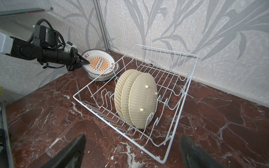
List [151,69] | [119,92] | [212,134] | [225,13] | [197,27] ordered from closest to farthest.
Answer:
[119,92] < [212,134] < [225,13] < [197,27] < [151,69]

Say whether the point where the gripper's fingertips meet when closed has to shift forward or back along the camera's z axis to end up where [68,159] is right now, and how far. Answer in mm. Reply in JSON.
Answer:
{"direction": "back", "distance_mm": 24}

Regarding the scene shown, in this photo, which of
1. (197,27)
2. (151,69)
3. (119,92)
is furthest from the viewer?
(151,69)

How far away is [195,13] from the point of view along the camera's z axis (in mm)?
391

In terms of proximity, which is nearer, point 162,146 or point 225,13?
point 162,146

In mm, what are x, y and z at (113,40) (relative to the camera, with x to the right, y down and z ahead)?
(-156, -354, 805)

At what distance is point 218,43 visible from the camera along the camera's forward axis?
39.5 centimetres

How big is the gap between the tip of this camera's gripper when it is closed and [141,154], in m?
0.257

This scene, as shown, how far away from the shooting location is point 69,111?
43.4 centimetres

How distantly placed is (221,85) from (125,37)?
639mm

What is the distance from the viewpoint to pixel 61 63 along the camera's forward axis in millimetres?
427

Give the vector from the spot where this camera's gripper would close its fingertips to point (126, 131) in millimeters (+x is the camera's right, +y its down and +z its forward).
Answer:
(-19, 112, 253)

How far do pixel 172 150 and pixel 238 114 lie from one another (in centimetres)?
29.5

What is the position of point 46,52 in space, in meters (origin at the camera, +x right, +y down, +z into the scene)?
(-0.333, -0.116, 0.368)

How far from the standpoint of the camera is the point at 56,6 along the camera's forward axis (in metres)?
0.553

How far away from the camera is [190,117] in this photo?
0.364m

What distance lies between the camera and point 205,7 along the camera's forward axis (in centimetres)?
36.4

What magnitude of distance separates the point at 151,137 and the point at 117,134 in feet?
0.405

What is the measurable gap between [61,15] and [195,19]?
73.8 cm

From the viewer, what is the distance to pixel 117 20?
2.192 feet

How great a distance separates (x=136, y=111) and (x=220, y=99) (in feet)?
1.283

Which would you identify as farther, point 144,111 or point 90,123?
point 90,123

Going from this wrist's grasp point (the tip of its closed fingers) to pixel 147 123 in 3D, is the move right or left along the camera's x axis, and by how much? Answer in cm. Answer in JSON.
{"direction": "right", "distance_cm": 5.1}

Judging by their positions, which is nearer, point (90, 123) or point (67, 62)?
point (90, 123)

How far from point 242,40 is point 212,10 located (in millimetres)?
148

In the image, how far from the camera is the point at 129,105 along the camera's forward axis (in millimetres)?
271

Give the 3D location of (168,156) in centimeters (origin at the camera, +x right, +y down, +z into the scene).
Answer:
(11.4, 20.6, 28.8)
